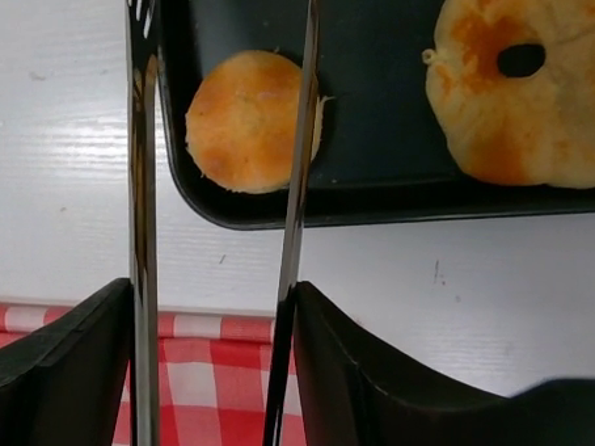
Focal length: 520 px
- If the image were rotated by four quarter turns, would the black tray at (391, 182) sit on the left or right?
- Right
- If I push the black tray at (391, 182) from its left side, will it move toward the centre or away from the centre of the photo?
- Away from the centre
